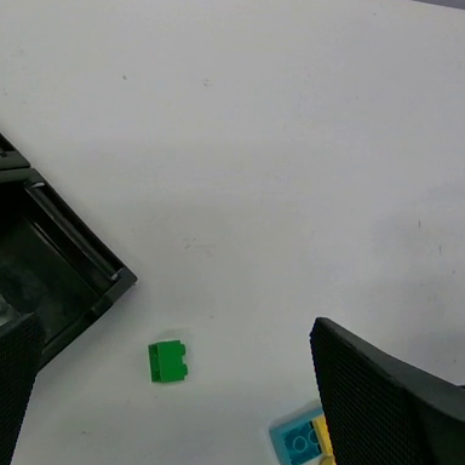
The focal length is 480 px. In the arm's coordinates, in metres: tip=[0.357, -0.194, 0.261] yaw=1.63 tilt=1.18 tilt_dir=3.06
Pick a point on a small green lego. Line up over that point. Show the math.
Small green lego: at (166, 355)
Going straight down, the gripper lands at: (85, 368)
Offset right in the image ≈ 0.058 m
Offset up in the image ≈ 0.011 m
Image right, in the arm's axes = (cos(yaw), sin(yaw)) = (cos(1.63), sin(1.63)) = (-0.059, 0.998)
Image up, in the arm's axes = (-sin(yaw), cos(yaw)) = (-0.998, -0.059)
Move = offset right · image right + offset up · image up = 0.058 · (-0.059, 0.998) + 0.011 · (-0.998, -0.059) = (-0.014, 0.057) m
New position = tip + move = (0.357, -0.194) + (-0.014, 0.057) = (0.343, -0.137) m
Length of the move = √((-0.014)² + 0.057²) = 0.059 m
Already lined up (within 0.02 m)? 0.059 ≥ 0.02, so no
